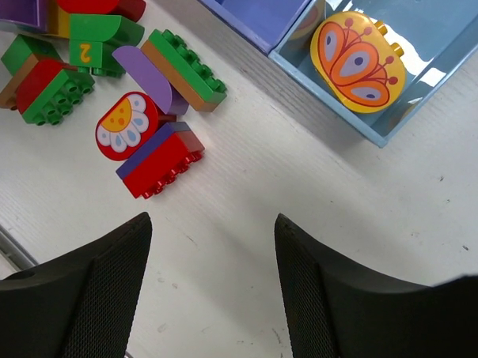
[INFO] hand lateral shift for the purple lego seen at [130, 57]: Left by 65 millimetres.
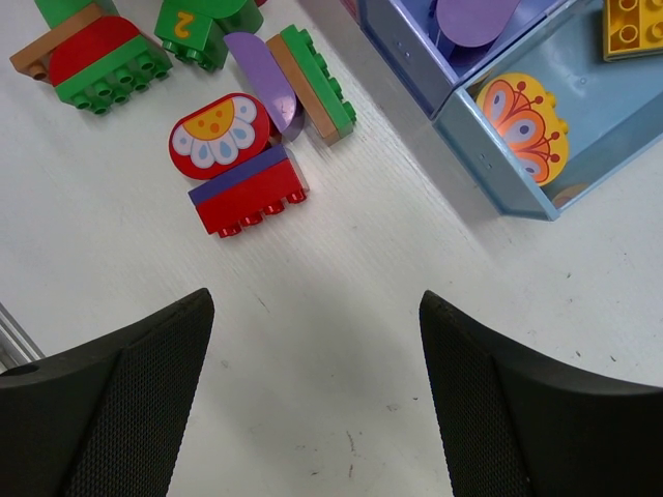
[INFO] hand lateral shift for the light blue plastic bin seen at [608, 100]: Right by 171 millimetres.
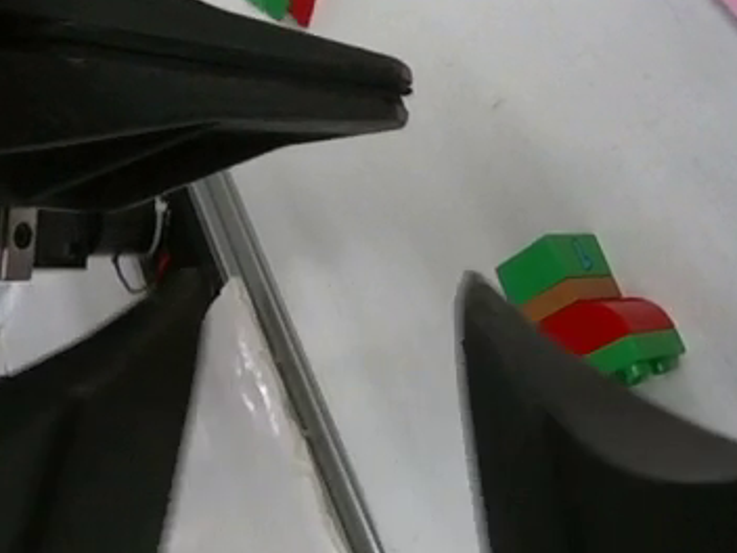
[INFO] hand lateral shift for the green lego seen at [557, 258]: Right by 81 millimetres.
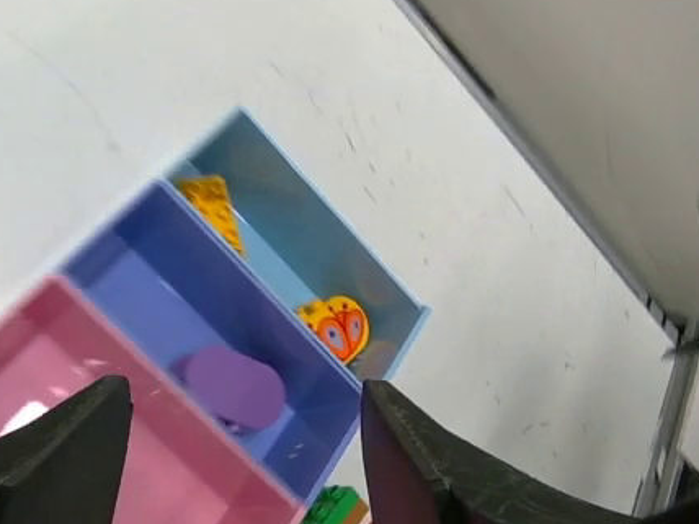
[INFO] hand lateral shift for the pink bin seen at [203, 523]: Left by 30 millimetres.
